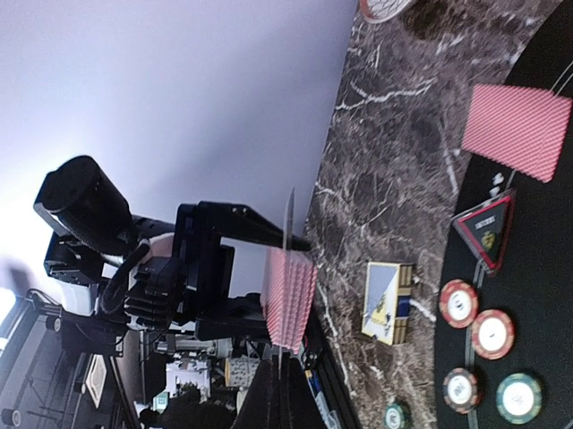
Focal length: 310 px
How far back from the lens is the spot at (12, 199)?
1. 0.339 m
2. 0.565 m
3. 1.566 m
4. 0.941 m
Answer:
2
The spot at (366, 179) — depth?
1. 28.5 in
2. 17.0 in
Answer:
2
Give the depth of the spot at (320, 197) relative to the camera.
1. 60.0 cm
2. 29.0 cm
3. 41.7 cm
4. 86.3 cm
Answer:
1
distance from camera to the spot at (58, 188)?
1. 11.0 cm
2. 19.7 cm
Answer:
2
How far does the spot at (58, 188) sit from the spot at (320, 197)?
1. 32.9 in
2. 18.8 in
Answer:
2
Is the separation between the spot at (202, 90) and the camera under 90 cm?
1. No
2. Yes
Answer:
2
